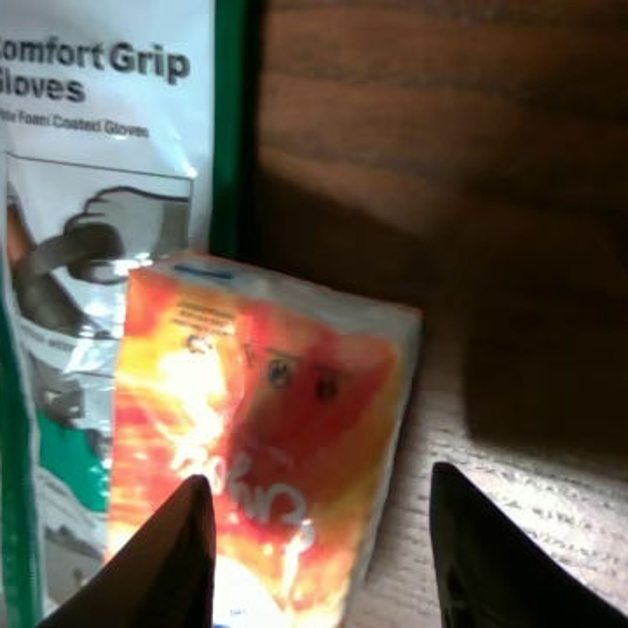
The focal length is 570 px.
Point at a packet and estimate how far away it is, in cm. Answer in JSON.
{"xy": [266, 368], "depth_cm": 9.2}
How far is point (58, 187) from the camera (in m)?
0.124
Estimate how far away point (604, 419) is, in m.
0.094
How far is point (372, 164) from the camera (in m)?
0.104
